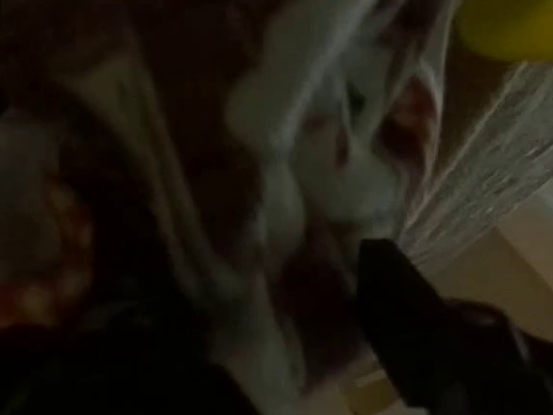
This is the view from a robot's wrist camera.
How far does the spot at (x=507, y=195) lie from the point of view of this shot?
715 mm
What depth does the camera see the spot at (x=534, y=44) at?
307 mm
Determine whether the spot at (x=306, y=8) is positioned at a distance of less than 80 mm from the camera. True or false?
false
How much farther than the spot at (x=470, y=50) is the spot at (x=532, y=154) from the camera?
290 mm
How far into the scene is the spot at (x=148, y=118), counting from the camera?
126 mm
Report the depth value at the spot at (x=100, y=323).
129 mm
